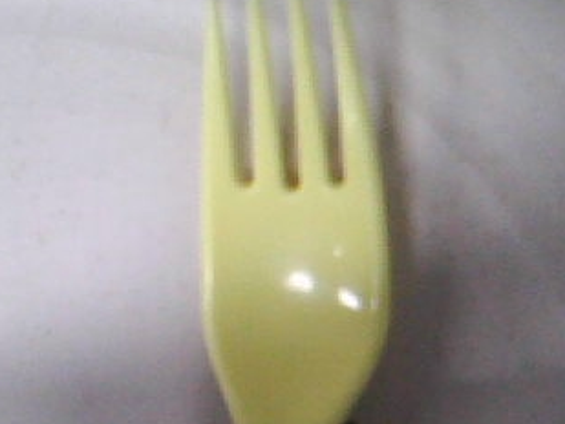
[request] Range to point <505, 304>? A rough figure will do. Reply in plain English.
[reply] Depth: 12 cm.
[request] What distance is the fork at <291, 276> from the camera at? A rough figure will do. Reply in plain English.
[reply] Looks like 12 cm.
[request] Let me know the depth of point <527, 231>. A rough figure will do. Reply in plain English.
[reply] Depth: 12 cm.
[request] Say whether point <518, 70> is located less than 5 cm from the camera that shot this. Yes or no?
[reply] No.
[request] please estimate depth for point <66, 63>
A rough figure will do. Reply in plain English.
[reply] Roughly 13 cm from the viewpoint.
